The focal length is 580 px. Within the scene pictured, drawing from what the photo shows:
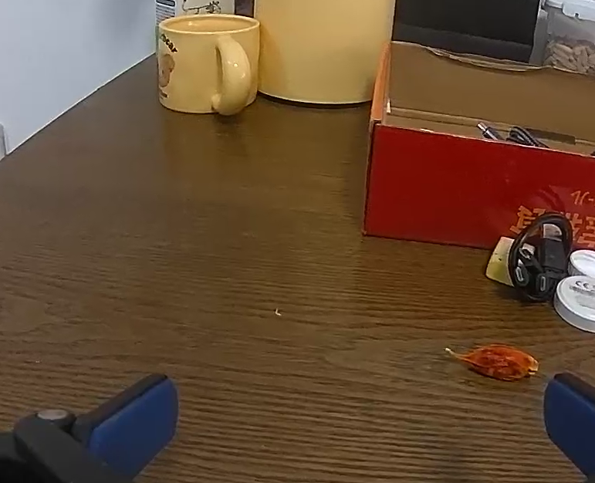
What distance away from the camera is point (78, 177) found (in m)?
0.40

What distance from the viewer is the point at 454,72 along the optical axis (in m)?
0.50

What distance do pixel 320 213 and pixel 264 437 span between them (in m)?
0.18

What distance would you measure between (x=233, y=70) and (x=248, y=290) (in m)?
0.23

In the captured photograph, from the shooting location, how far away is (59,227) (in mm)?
341

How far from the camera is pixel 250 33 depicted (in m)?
0.50

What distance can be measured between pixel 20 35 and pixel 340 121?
633mm

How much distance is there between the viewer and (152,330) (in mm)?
266

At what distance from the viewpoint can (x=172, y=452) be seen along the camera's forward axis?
0.21 m

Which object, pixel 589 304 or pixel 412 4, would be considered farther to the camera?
pixel 412 4

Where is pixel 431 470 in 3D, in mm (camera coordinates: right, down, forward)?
(49, 87, 201)

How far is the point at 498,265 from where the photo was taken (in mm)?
303

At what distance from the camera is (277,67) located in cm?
53.5

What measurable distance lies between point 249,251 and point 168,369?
10.0 cm

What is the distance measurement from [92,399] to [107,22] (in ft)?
2.38

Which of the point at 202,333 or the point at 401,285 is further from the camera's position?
the point at 401,285

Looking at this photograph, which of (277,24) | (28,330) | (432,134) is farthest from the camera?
(277,24)

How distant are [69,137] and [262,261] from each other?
0.823 feet

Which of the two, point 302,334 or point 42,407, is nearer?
point 42,407

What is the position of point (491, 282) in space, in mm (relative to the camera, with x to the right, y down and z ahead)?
(107, 23, 305)

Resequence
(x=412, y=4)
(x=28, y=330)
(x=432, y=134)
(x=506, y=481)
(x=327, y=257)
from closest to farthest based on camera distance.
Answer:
(x=506, y=481)
(x=28, y=330)
(x=432, y=134)
(x=327, y=257)
(x=412, y=4)

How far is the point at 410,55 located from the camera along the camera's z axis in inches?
19.47

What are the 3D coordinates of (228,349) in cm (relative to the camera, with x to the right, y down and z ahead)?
(-3.2, 4.8, 25.7)
